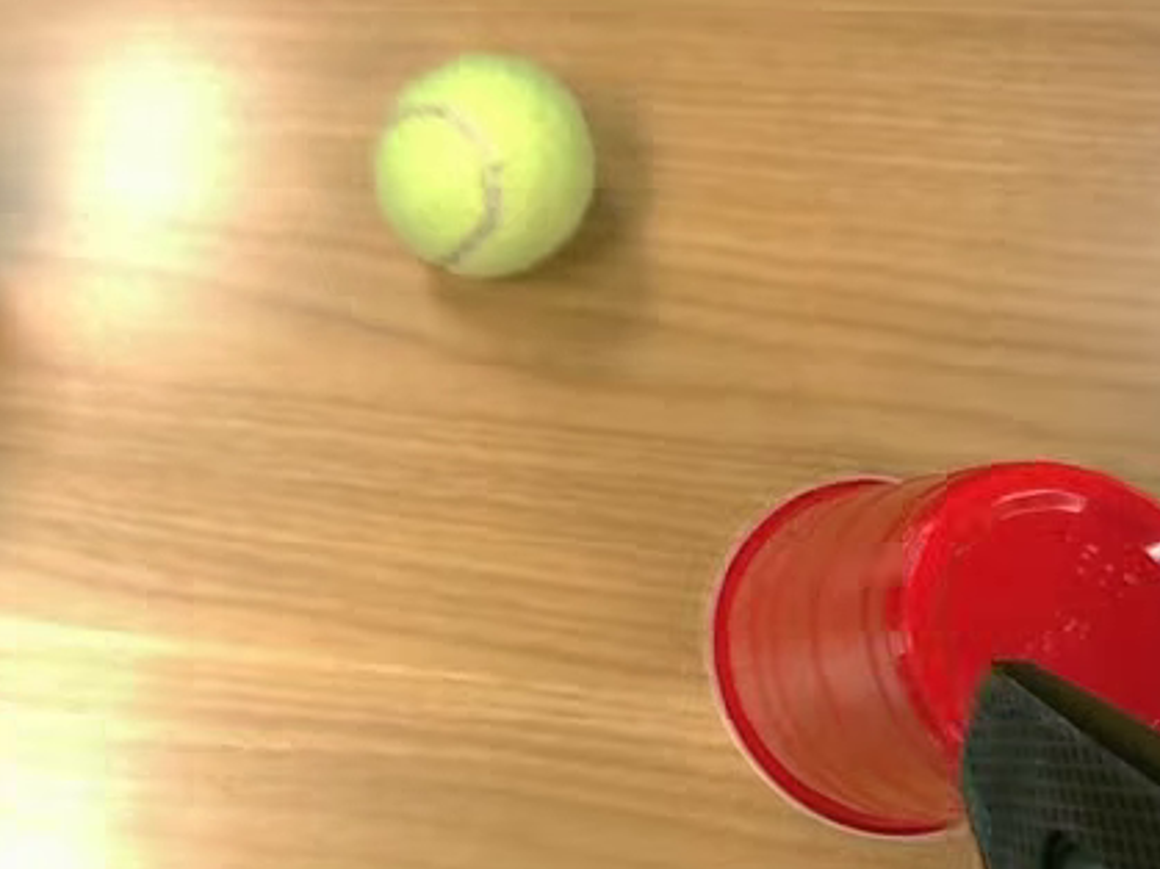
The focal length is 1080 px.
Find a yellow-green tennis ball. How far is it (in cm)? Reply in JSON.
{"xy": [483, 167], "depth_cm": 29.1}
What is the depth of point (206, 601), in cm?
32.1
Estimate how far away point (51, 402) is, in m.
0.34
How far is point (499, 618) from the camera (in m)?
0.31
